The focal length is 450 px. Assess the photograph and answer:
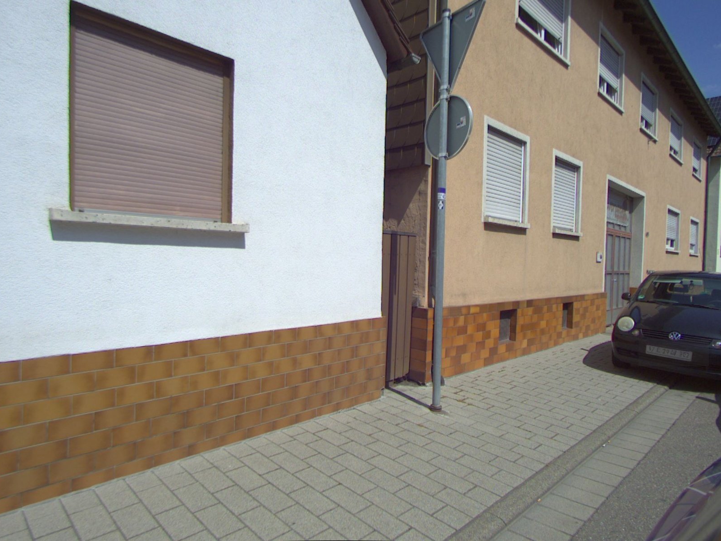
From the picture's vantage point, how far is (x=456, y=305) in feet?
18.5

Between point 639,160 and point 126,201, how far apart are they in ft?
41.1

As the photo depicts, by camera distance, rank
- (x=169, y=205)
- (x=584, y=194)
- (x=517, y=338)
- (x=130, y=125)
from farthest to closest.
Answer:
(x=584, y=194)
(x=517, y=338)
(x=169, y=205)
(x=130, y=125)

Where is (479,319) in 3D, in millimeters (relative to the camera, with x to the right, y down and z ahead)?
(1581, 630, 6052)

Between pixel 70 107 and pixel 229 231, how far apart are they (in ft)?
4.12

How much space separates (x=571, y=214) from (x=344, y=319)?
20.7 feet

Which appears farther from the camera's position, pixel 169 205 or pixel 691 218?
pixel 691 218

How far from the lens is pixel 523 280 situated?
720 centimetres

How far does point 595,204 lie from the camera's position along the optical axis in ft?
31.1

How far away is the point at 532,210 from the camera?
24.1ft

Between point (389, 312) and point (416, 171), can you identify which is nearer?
point (389, 312)

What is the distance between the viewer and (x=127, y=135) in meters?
2.88

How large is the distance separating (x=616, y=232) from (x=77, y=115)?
11.9 m

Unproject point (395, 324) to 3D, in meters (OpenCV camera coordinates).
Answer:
(0.40, 0.59, 5.15)

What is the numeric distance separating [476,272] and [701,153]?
1811 centimetres

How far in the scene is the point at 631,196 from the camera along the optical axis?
12.3 metres

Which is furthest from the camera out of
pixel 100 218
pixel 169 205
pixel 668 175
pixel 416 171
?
pixel 668 175

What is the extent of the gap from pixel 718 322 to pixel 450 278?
11.2 feet

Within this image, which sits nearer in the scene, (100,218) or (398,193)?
(100,218)

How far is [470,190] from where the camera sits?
595 centimetres

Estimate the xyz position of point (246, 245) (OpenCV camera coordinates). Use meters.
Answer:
(-0.89, -0.19, 3.48)

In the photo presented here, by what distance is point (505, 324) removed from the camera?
6.87m

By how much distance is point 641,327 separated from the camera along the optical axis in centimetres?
626
